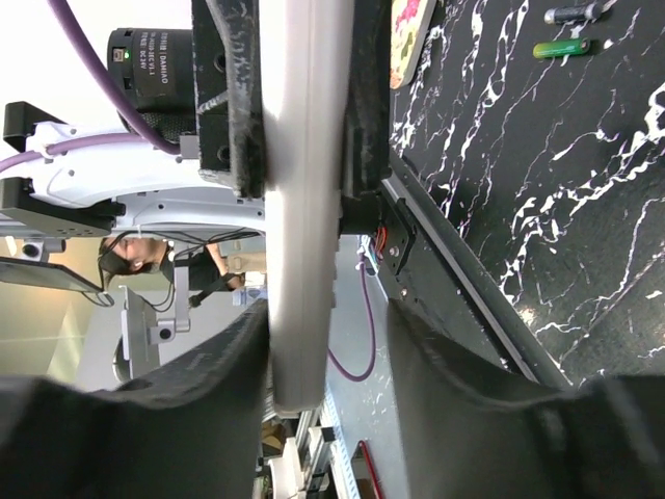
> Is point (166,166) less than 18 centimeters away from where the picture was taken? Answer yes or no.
no
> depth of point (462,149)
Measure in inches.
The camera is 16.2 inches from point (462,149).
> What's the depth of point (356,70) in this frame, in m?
Its depth is about 0.084 meters.
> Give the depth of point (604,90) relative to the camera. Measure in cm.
About 26.6 centimeters.
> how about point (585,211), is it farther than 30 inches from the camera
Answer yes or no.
no
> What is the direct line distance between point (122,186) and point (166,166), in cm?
It comes to 4.7 centimeters.
